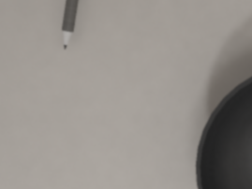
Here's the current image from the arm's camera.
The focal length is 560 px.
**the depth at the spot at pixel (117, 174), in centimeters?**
42.0 cm

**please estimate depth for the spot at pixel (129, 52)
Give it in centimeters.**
40.1 cm

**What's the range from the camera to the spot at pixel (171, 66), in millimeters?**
392 mm

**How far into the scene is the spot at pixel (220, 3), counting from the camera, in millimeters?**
373 mm

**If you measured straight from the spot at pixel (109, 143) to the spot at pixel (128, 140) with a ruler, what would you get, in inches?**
0.6 in

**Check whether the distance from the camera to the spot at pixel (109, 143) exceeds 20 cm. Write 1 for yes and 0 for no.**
1

